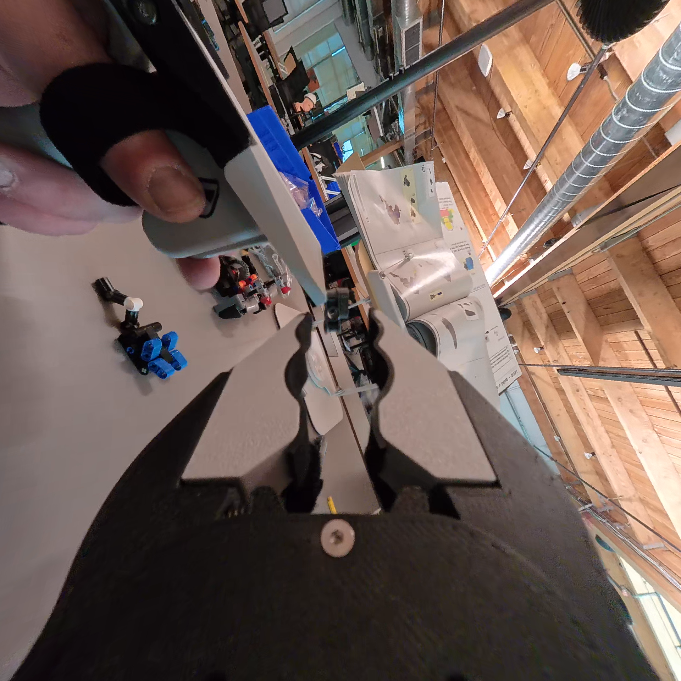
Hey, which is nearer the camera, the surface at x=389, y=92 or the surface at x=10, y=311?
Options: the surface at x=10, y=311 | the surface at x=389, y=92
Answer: the surface at x=10, y=311
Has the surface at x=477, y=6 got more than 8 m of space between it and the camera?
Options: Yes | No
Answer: No
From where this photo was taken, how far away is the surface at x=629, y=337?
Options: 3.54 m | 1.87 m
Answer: 3.54 m
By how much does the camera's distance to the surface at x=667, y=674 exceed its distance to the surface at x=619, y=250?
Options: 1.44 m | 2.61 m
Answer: 1.44 m
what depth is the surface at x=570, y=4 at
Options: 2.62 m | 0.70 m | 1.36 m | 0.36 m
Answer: 2.62 m
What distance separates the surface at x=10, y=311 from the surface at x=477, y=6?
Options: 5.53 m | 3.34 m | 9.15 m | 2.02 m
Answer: 5.53 m
